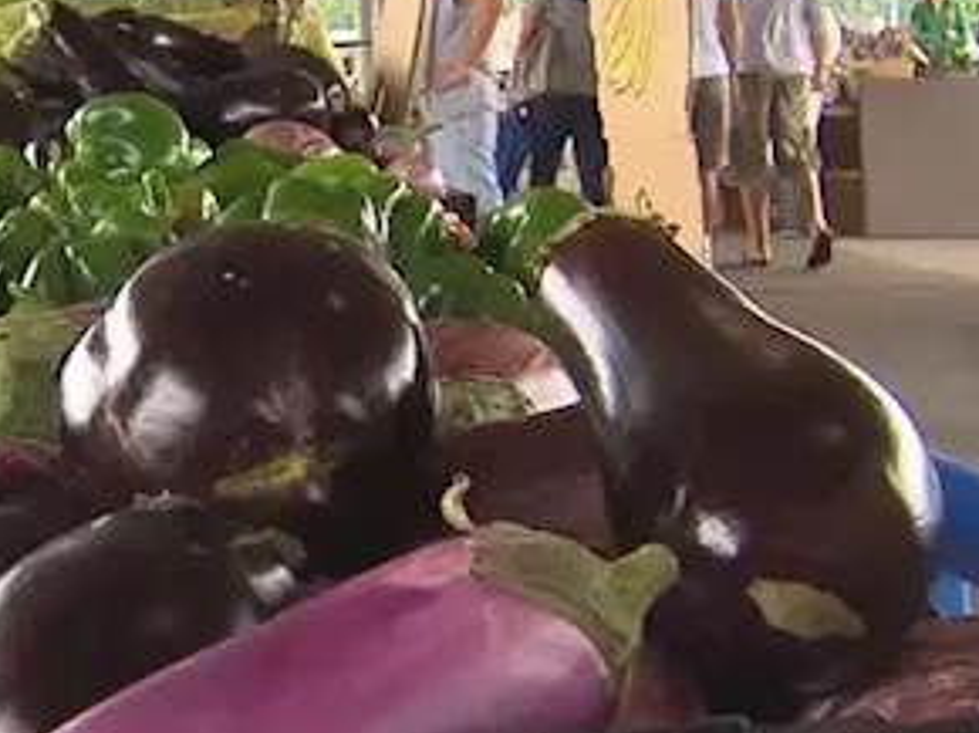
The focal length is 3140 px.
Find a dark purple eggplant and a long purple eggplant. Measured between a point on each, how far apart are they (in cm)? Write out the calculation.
Dark purple eggplant: pixel (744, 471), depth ≈ 104.6 cm
Long purple eggplant: pixel (369, 680), depth ≈ 94.0 cm
Offset in the image plane ≈ 14.1 cm
Depth offset = 104.6 - 94.0 = 10.6 cm
Total distance = √(offset in the image plane² + depth offset²) = √(14.1² + 10.6²) = 17.6 cm
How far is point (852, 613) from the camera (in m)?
1.03
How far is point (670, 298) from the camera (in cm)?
111.9
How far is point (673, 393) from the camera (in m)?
1.08
